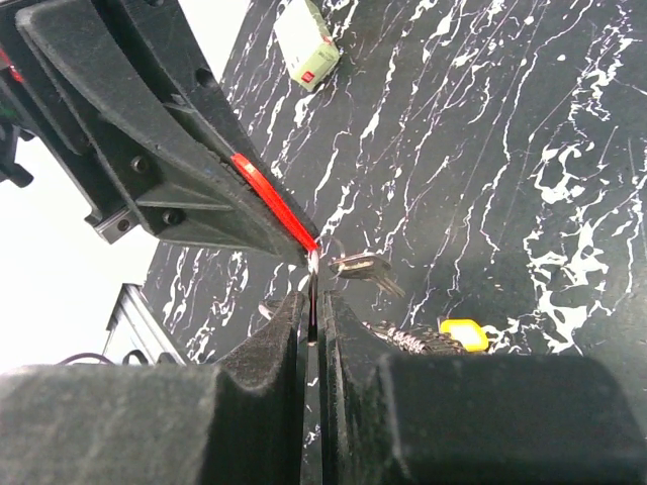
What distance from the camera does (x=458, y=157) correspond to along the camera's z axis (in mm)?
322

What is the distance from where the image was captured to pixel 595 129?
257 mm

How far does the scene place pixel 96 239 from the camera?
67.6 cm

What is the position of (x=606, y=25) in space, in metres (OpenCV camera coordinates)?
(0.192, -0.150, 0.268)

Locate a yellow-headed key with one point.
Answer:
[463, 333]

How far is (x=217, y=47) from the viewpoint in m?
0.675

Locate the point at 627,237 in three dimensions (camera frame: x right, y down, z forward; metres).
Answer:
(0.179, -0.005, 0.232)

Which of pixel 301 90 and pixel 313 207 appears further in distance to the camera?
pixel 301 90

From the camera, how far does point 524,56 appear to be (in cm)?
30.4

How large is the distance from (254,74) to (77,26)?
1.646 feet

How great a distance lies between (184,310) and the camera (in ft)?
1.868

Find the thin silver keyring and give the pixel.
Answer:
(313, 275)

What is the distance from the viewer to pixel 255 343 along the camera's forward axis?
9.3 centimetres

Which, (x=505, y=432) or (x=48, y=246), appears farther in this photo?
(x=48, y=246)

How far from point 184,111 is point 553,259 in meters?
0.236

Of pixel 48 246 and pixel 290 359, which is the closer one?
pixel 290 359

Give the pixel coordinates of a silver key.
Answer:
(364, 266)

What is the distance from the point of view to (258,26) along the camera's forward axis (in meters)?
0.620

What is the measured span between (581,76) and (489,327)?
185 mm

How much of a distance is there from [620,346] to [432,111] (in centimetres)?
23.0
